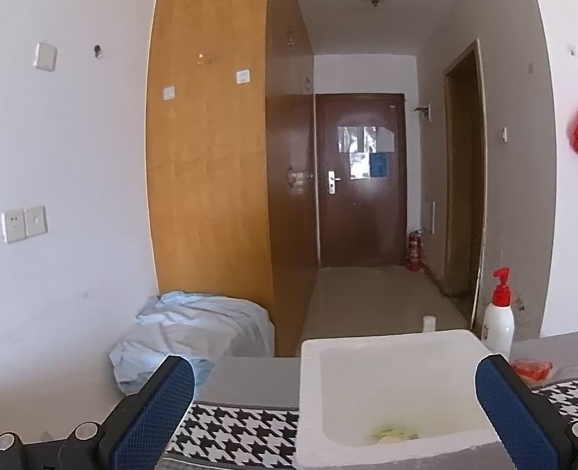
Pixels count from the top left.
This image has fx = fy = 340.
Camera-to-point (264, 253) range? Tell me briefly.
Point (264, 253) has a depth from the camera of 1.49 meters.
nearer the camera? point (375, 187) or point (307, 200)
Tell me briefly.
Comparing point (375, 187) and point (307, 200), the smaller distance from the camera belongs to point (307, 200).
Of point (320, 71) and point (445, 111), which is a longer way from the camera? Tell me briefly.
Comparing how far point (320, 71) and point (445, 111) are from the camera, the farther is point (320, 71).
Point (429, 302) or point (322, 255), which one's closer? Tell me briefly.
Of point (322, 255) and point (429, 302), nearest the camera position is point (429, 302).
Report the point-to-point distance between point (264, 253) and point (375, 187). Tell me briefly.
A straight line from point (264, 253) to point (375, 187) would be 2.62 meters long.
